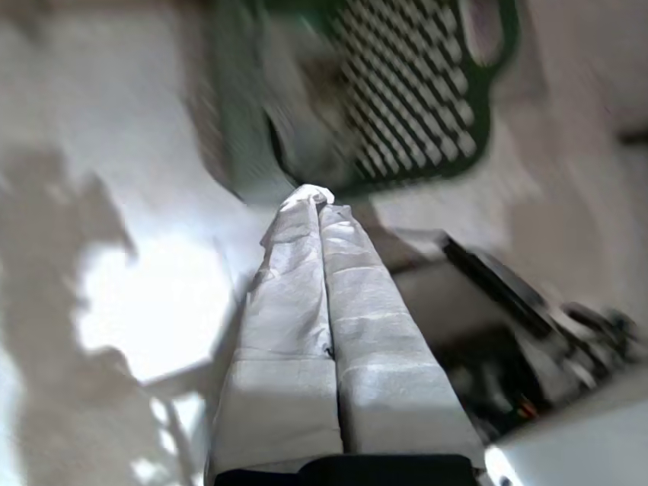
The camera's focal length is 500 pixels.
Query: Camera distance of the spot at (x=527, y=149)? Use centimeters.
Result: Estimated at 100.4 cm.
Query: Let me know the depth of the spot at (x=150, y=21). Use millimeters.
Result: I'd say 748 mm.
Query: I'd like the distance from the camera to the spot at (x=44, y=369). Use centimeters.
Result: 63.4 cm from the camera.
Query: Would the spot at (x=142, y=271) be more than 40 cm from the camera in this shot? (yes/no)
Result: Yes.
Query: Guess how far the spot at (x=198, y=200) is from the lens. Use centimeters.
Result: Around 75.3 cm.
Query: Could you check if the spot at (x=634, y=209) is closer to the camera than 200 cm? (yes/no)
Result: Yes.
